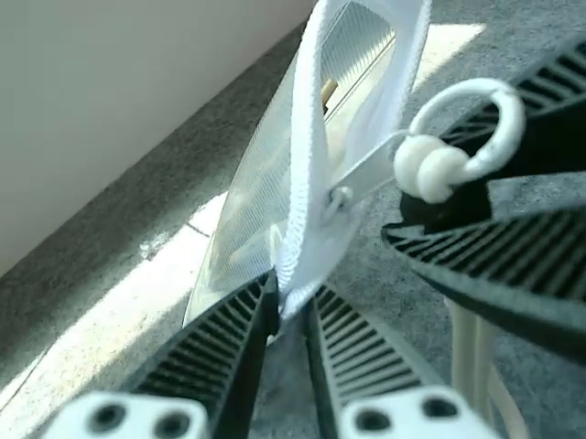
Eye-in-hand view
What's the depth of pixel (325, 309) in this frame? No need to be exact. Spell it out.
eleven centimetres
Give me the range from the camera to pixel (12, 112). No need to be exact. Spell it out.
thirty-six centimetres
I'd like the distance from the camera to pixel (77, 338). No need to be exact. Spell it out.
thirty-two centimetres
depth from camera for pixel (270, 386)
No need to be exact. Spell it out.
twenty-four centimetres
